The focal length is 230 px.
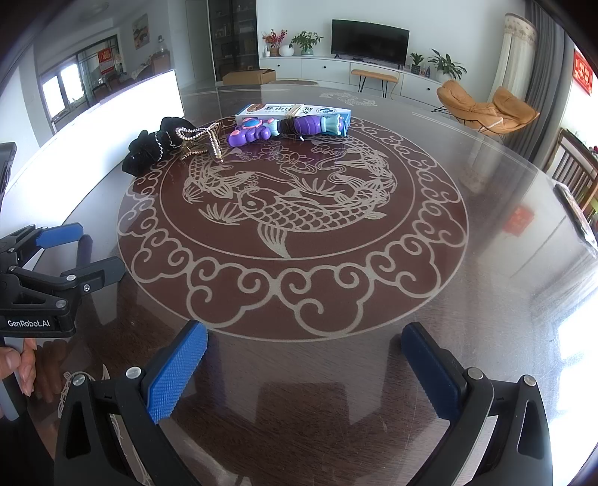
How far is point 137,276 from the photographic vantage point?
0.439 feet

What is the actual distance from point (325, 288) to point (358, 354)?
4.2cm

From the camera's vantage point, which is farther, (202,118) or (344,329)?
(202,118)

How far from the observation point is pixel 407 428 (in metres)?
0.08

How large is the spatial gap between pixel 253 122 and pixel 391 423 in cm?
29.1

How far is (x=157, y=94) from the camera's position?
25.1cm

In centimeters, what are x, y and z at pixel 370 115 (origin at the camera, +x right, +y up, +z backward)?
(10.8, 22.4, -30.5)

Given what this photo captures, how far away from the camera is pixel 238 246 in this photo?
0.487 ft

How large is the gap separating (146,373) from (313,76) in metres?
3.00

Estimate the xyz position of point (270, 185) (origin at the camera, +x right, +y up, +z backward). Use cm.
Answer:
(-2.7, 6.0, -18.7)

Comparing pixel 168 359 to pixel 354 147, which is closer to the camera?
pixel 168 359

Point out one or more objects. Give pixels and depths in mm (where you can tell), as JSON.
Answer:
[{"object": "purple toy", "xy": [284, 129], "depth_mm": 220}, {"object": "bright white bin", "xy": [93, 131]}, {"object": "blue-white box", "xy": [285, 108], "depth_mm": 246}]

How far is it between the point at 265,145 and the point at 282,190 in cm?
8.7

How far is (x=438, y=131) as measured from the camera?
0.30 metres

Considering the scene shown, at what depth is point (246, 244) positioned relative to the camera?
15.0 centimetres

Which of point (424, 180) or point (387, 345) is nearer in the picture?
point (387, 345)

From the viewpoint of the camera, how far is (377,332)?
0.376 feet

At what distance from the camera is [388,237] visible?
0.15 meters
